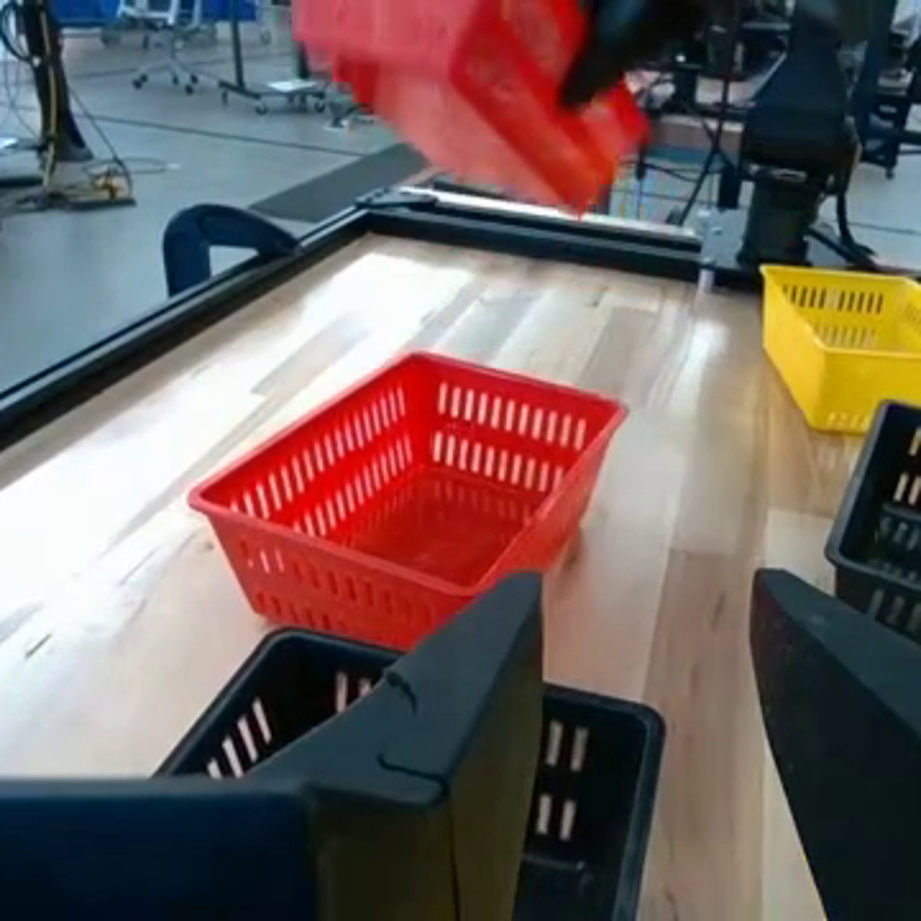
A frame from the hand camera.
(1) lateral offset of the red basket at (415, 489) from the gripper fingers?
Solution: left 9.3 cm
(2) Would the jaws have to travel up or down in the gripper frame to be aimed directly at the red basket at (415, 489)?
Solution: down
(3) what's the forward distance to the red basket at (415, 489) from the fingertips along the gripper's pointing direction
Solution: 27.7 cm
